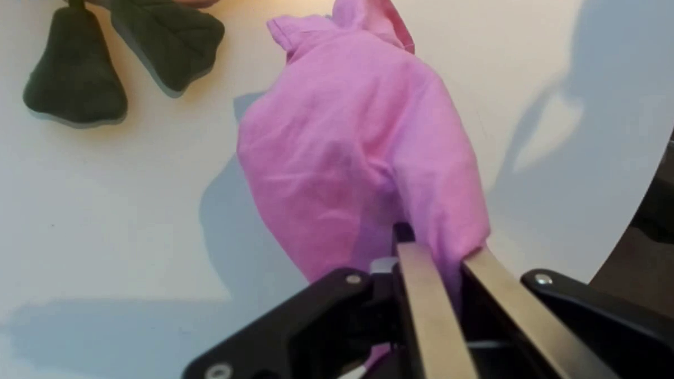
Query: So is the spot at pixel column 107, row 157 further from the camera than 80 centimeters, would you say? True or false?
Result: False.
Query: From the spot at pixel column 442, row 34, how far is the spot at pixel column 226, row 327?
Result: Roughly 33.1 centimeters.
Query: How far is the spot at pixel column 246, row 260 away from the spot at pixel column 118, row 12?
Result: Best guess: 21.6 centimeters.
Query: How far away does the spot at pixel column 442, row 34 sit from the point where this was shot?
Result: The depth is 36.8 centimeters.
Query: farther from camera: the spot at pixel column 118, row 12 or the spot at pixel column 512, row 24?
Result: The spot at pixel column 512, row 24 lies farther out.
Query: Which one's nearer, the spot at pixel column 54, row 171 or the spot at pixel column 226, row 327?
Result: The nearer one is the spot at pixel column 54, row 171.
Query: Can you estimate how far the spot at pixel column 107, row 157 is from the spot at pixel column 512, row 24?
Result: Looks like 37.2 centimeters.
